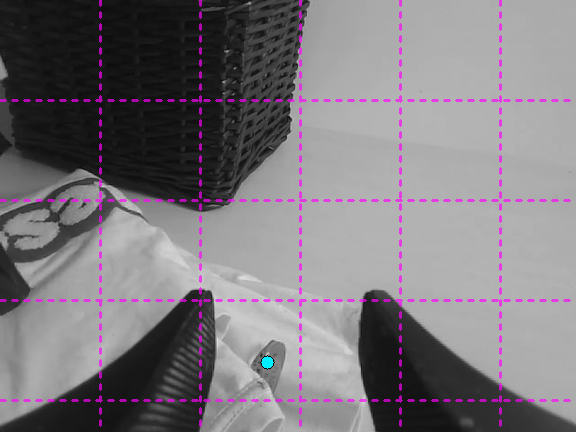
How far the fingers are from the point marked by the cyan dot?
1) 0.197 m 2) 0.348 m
1)
